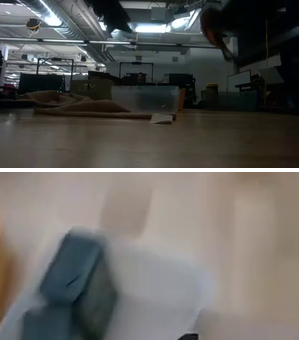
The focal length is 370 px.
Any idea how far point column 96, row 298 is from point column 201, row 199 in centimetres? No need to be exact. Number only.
19

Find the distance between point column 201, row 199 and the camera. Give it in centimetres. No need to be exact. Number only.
42

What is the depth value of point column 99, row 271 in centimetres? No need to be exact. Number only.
28

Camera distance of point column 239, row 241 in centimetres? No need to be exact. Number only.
38

